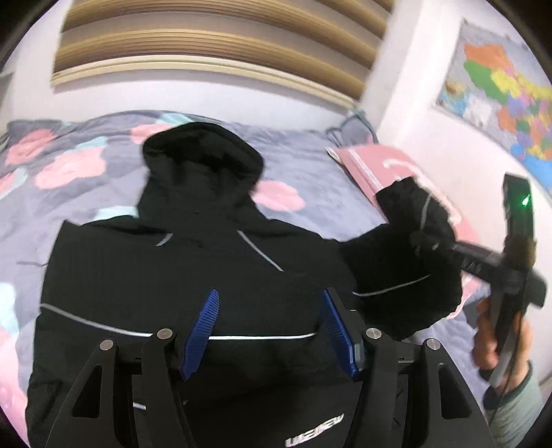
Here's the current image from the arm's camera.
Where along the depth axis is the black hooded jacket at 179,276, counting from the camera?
I'd say 0.265 metres.
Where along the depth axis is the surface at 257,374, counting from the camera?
I'd say 0.196 metres.
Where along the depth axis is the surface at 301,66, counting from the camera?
I'd say 0.658 metres.
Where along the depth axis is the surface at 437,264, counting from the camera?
I'd say 0.189 metres.
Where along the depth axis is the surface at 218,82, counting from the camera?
I'd say 0.643 metres.
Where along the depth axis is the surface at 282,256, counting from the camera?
I'd say 0.349 metres.
